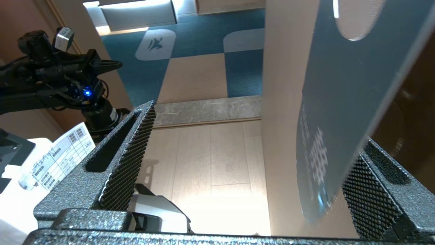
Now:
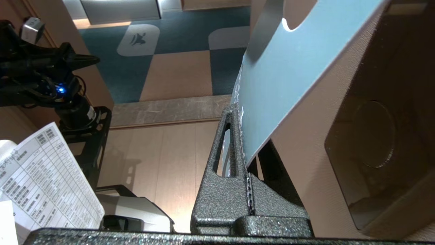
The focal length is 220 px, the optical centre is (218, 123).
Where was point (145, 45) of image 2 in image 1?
[162, 50]
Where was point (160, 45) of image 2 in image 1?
[176, 49]
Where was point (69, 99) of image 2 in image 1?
[94, 102]
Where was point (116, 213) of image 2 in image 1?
[135, 210]
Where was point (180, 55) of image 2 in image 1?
[196, 58]
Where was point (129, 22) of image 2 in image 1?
[147, 28]
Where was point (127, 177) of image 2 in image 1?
[145, 176]
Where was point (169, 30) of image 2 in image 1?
[184, 34]
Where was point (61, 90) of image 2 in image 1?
[87, 93]
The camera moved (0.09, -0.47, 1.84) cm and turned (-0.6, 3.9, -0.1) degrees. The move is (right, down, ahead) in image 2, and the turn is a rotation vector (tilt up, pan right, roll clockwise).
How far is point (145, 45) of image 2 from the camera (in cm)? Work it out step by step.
Match in image 1: (162, 50)
Lens distortion: small
Without the rotation = (162, 50) rotated by (0.6, -3.9, 0.1) degrees = (146, 46)
Shift in x = 146 - 145 = 1 px, too small to triangulate
Depth by eye ≈ 225.9 cm
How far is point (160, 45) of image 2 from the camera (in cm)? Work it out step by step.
Match in image 1: (176, 49)
Lens distortion: small
Without the rotation = (176, 49) rotated by (0.6, -3.9, 0.1) degrees = (160, 45)
Shift in x = 160 - 160 = 0 px, too small to triangulate
Depth by eye ≈ 225.0 cm
